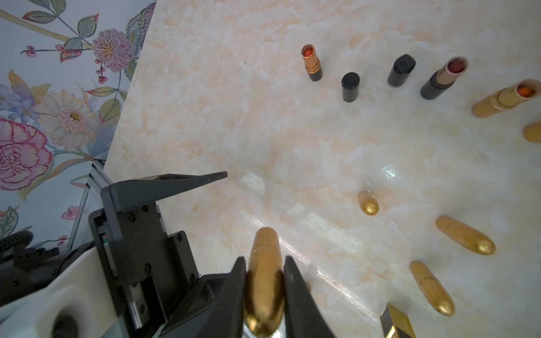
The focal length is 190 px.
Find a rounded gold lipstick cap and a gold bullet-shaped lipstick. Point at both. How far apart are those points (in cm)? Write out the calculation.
Rounded gold lipstick cap: at (461, 233), depth: about 18.2 cm
Gold bullet-shaped lipstick: at (436, 295), depth: about 17.6 cm
Difference across the image: about 5.9 cm
Depth difference = 18.2 - 17.6 = 0.6 cm
Total distance = sqrt(difference across the image^2 + depth difference^2) = sqrt(5.9^2 + 0.6^2) = 5.9 cm
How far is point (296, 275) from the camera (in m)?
0.08
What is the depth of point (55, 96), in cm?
41.7
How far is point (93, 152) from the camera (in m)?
0.52
